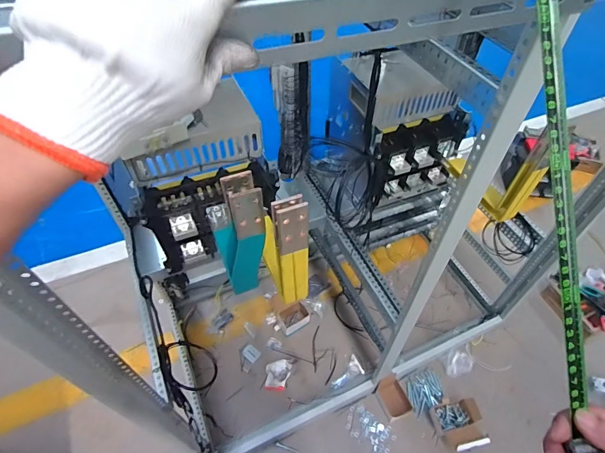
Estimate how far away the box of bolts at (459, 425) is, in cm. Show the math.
Edges: (446, 399), (465, 450)
Physical span ≈ 21.3 cm
Span in pixels = √((465 − 446)² + (450 − 399)²) = 54 px
Focal length ≈ 370 px
Depth = focal length × physical span ÷ span in pixels = 370 × 21.3 ÷ 54 = 145.9 cm
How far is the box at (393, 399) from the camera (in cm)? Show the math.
Edges: (382, 379), (402, 415)
Physical span ≈ 17.0 cm
Span in pixels = √((402 − 382)² + (415 − 379)²) = 41 px
Depth = focal length × physical span ÷ span in pixels = 370 × 17.0 ÷ 41 = 153.4 cm
